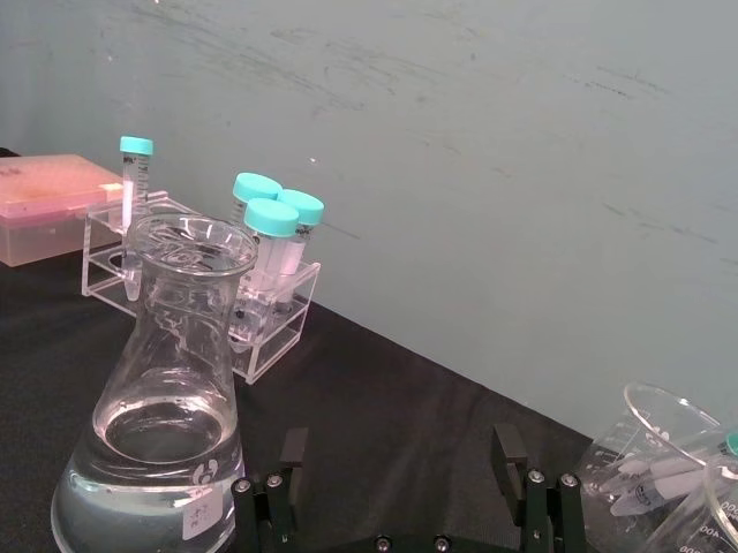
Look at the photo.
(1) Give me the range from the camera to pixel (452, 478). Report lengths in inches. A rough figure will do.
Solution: 12 in
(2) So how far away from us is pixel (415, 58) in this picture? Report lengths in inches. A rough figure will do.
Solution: 24 in
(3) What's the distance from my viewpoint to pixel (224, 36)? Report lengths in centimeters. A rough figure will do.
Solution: 68 cm
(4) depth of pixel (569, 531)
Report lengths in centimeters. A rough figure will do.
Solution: 12 cm
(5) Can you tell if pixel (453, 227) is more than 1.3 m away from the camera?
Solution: no
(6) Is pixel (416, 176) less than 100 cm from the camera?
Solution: yes
